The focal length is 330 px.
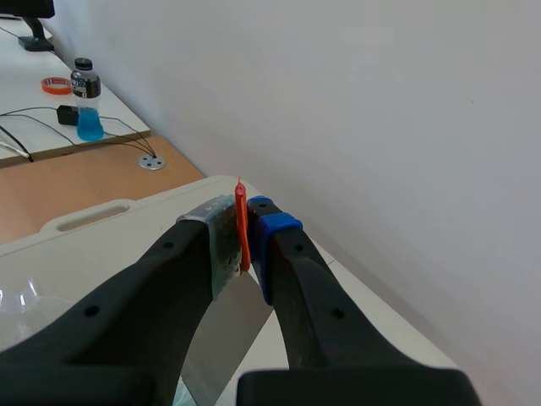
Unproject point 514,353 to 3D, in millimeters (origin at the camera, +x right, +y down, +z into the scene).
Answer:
(399, 254, 545)

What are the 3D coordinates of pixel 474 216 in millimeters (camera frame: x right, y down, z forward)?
(315, 24, 520)

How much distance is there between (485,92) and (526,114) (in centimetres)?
5.9

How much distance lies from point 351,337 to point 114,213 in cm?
53.0

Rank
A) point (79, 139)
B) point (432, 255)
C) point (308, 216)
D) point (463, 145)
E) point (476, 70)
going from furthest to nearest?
point (79, 139), point (308, 216), point (432, 255), point (463, 145), point (476, 70)

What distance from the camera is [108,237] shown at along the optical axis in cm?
47.2

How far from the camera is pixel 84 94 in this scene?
85.7 cm

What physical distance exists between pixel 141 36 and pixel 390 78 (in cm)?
77.7

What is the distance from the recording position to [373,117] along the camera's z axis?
0.582 meters

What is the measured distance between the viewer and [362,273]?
70.9 centimetres

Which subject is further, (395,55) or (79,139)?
(79,139)

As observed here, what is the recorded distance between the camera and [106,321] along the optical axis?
2.38 inches

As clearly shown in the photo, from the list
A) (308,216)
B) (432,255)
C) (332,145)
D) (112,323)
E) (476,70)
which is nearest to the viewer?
(112,323)

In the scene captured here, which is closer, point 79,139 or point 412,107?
point 412,107

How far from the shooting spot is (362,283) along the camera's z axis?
1.747ft

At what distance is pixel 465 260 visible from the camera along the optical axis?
1.811 feet

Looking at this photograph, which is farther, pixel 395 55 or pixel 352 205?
pixel 352 205

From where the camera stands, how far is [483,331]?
0.568 meters

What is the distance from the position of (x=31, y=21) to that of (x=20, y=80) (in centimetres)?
35.9

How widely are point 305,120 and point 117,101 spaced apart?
77.2 cm

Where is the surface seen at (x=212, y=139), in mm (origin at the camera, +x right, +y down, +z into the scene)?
(-171, -165, 902)

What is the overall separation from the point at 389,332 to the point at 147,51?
970mm

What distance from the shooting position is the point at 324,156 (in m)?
0.679
